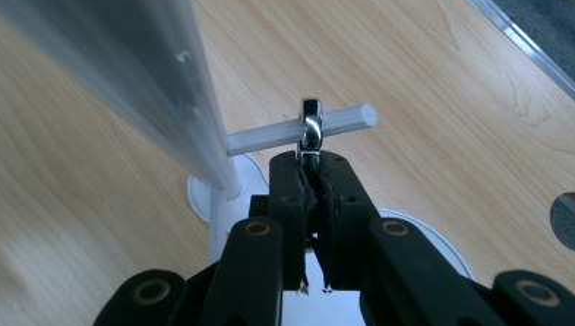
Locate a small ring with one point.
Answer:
(310,127)

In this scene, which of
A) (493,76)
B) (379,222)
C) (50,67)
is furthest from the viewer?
(493,76)

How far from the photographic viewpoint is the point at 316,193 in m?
0.098

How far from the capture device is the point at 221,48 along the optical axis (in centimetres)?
26.7

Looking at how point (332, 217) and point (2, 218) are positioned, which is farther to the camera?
point (2, 218)

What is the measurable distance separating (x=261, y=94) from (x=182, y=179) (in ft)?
0.306

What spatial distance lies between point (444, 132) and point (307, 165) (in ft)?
0.680

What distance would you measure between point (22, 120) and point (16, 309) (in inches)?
5.48

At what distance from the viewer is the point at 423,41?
0.284m

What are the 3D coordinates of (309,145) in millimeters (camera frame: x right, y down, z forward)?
(7, -6, 109)

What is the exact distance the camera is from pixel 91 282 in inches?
8.87

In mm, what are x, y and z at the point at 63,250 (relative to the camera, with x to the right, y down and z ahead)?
(-164, 64, 227)

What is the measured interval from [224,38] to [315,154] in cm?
19.9

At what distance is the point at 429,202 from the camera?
259 mm

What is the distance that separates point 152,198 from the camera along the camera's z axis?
24.0 centimetres

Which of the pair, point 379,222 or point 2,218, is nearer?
point 379,222

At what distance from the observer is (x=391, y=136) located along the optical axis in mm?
266

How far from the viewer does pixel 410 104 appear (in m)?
0.273
